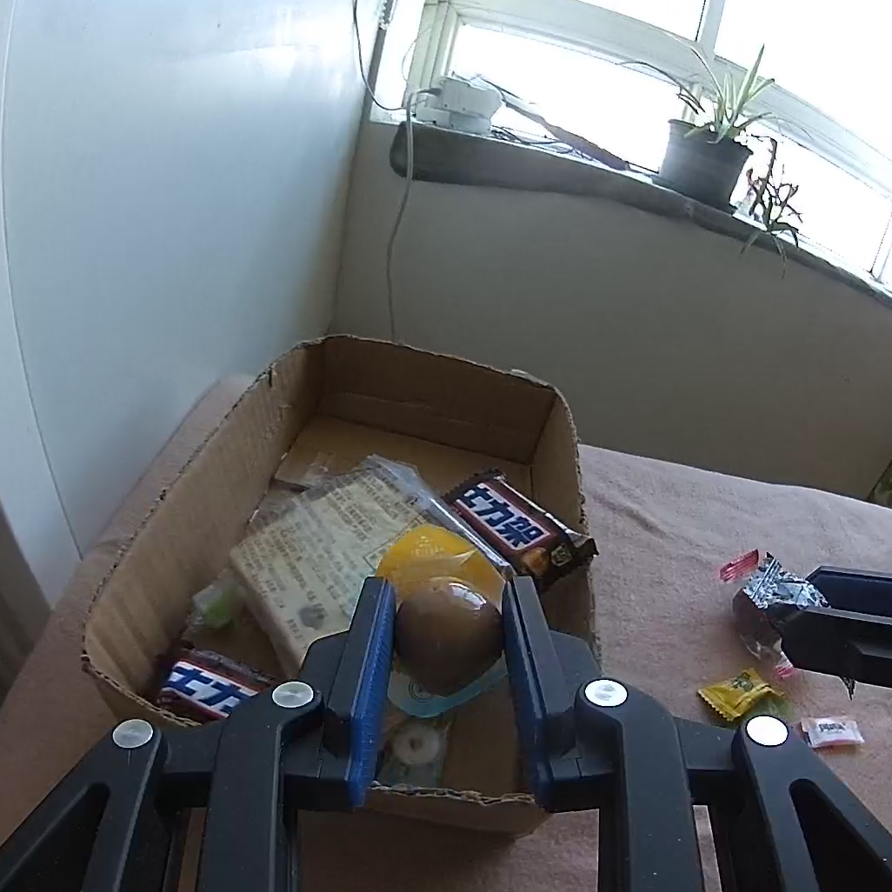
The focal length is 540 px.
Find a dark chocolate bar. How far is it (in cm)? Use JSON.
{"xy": [534, 542], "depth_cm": 21.0}
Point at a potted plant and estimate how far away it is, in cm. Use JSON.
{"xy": [702, 162], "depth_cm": 64.3}
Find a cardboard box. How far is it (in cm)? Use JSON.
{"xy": [336, 401], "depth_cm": 35.7}
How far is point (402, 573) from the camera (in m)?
0.126
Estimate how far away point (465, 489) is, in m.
0.253
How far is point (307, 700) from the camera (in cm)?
7.7
